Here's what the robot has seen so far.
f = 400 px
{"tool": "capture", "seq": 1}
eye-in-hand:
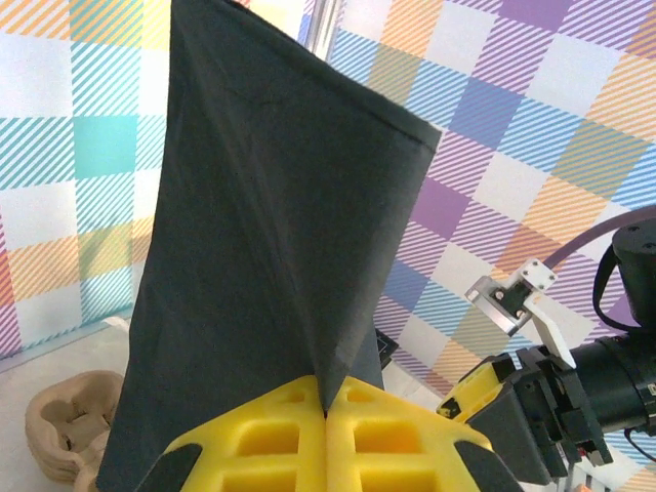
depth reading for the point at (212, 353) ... 11.1 cm
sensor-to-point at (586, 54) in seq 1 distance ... 54.4 cm
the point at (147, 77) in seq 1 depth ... 54.6 cm
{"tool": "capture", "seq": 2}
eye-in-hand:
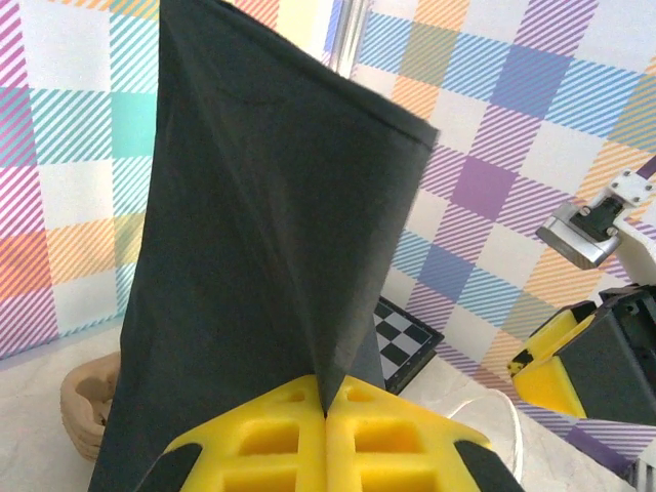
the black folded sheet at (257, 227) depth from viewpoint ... 8.5 cm
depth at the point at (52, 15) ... 41.9 cm
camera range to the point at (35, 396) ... 49.3 cm
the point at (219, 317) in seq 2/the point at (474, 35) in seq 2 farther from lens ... the point at (474, 35) in seq 2
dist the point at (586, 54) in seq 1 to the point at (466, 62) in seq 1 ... 16.2 cm
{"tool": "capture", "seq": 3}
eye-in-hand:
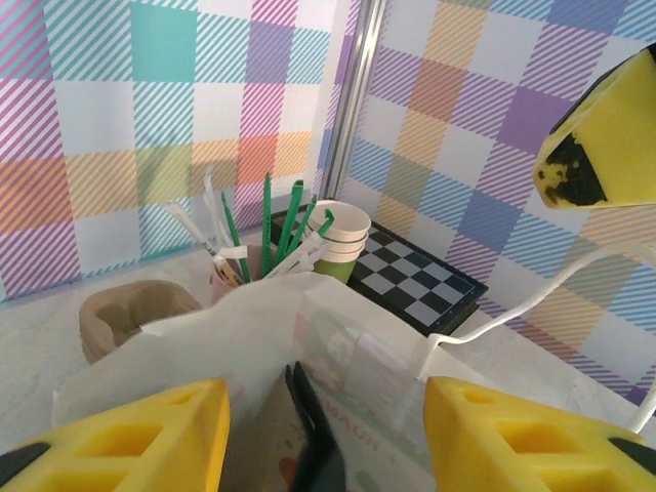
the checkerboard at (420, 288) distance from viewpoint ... 62.2 cm
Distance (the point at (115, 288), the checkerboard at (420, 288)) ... 42.1 cm
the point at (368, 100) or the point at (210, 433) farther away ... the point at (368, 100)
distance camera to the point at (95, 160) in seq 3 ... 51.2 cm
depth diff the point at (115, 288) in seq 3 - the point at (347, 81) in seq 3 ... -36.3 cm
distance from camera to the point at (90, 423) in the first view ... 48.2 cm
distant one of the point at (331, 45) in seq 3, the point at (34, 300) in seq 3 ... the point at (331, 45) in seq 3
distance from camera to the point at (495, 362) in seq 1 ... 32.3 cm
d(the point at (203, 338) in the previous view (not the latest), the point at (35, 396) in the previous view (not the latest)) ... 52.3 cm
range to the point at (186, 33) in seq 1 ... 8.2 cm
